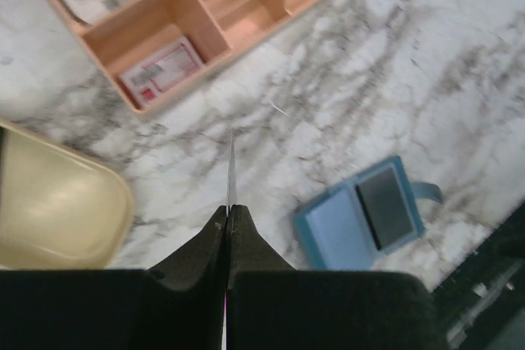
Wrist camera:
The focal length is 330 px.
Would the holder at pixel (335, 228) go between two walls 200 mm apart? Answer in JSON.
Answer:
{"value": true}
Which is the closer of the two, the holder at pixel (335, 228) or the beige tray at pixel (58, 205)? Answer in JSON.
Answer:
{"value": "beige tray"}
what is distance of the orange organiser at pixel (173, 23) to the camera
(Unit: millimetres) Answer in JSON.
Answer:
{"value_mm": 304}
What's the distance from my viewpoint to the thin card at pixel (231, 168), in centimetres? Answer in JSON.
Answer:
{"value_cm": 33.1}
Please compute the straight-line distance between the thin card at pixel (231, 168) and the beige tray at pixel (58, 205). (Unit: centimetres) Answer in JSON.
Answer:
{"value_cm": 16.0}
